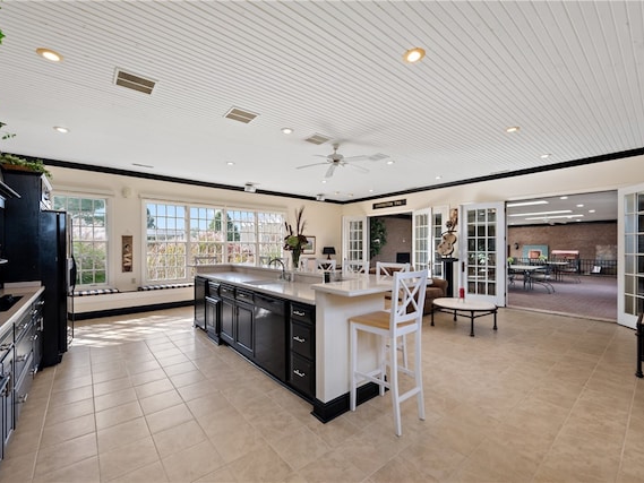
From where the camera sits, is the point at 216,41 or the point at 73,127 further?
the point at 73,127

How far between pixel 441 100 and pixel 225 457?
3650 mm

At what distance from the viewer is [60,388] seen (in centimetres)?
274

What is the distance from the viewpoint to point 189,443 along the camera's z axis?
2003mm

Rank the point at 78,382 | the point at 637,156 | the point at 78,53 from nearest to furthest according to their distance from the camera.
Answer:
the point at 78,53
the point at 78,382
the point at 637,156

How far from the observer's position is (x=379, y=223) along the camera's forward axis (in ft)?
34.8

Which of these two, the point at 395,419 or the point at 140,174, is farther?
the point at 140,174

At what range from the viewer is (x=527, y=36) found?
218 centimetres

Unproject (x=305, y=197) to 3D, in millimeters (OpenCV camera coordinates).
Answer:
(-537, -1361, 9031)

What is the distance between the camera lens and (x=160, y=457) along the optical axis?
6.14ft

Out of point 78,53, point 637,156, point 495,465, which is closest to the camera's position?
point 495,465

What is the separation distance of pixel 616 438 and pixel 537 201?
25.2 ft

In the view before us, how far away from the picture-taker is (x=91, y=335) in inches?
172

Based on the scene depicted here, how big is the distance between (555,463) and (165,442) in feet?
8.36

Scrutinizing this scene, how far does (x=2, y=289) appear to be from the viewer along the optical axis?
2954mm

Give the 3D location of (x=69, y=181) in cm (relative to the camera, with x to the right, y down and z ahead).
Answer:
(-467, -111, 532)

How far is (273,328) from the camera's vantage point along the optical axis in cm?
287

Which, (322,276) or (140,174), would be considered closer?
(322,276)

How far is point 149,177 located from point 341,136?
4425 mm

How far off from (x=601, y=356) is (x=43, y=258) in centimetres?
664

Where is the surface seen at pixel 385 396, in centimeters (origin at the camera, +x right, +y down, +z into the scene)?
(57, 141, 267)

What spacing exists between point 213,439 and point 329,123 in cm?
339

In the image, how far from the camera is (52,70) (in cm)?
246
